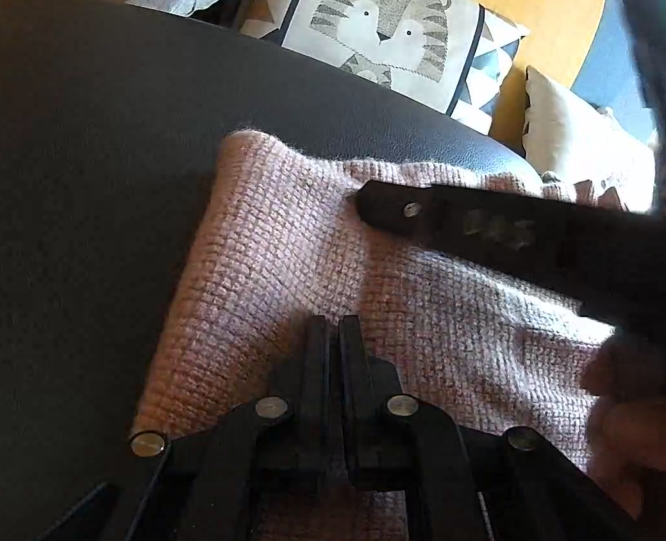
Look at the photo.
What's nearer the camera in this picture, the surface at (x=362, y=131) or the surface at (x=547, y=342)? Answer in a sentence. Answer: The nearer to the camera, of the surface at (x=362, y=131) and the surface at (x=547, y=342), is the surface at (x=547, y=342).
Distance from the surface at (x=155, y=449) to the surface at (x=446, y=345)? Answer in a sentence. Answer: The surface at (x=446, y=345) and the surface at (x=155, y=449) sit about 9.7cm from each other.
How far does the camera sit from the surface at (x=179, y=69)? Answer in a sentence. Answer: The camera sees the surface at (x=179, y=69) at a depth of 20.7cm.
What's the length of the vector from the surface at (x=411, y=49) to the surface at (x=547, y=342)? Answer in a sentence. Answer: Measured in 3D, the distance from the surface at (x=411, y=49) to the surface at (x=547, y=342) is 60.7cm.
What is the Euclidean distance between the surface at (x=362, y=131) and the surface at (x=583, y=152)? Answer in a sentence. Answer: The segment joining the surface at (x=362, y=131) and the surface at (x=583, y=152) has a length of 67.9cm.
